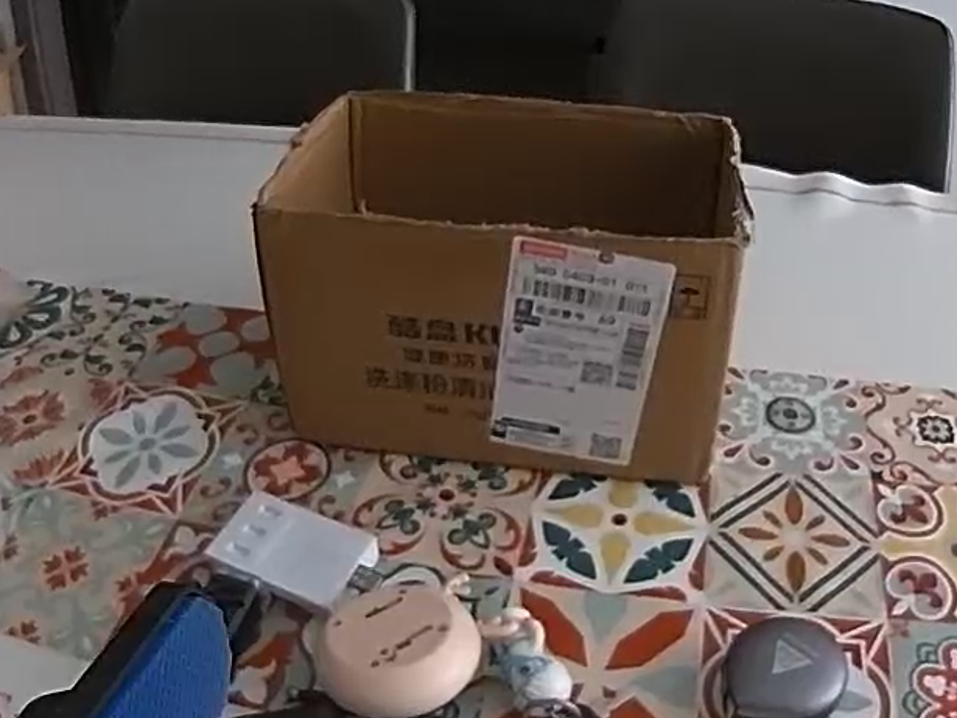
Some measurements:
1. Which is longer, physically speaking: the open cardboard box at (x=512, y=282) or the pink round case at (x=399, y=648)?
open cardboard box
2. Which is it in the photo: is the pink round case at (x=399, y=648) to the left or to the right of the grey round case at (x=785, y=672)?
left
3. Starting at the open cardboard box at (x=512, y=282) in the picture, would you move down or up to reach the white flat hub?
down
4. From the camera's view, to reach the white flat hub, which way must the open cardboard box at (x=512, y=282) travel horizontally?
left
